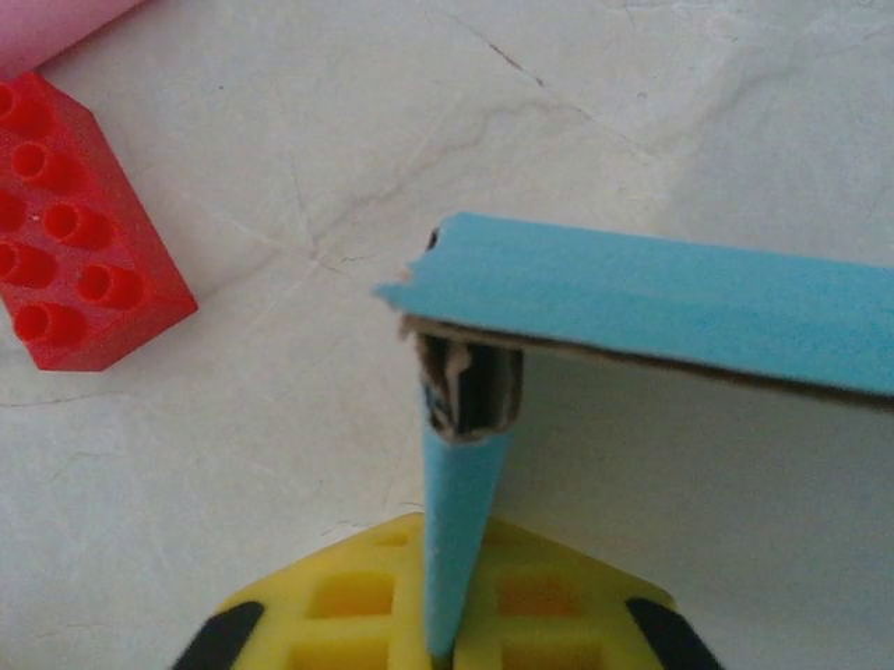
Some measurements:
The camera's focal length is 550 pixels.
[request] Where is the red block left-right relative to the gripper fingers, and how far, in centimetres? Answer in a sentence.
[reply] The sideways correction needed to align the end effector with the red block is 7.6 centimeters left.
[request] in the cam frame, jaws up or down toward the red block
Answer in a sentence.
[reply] As shown by the wrist cam, the gripper reaches the red block in aim by moving up.
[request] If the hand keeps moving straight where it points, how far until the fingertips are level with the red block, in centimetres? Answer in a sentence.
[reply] Along where the gripper points, the separation between its tips and the red block is 4.4 centimeters.
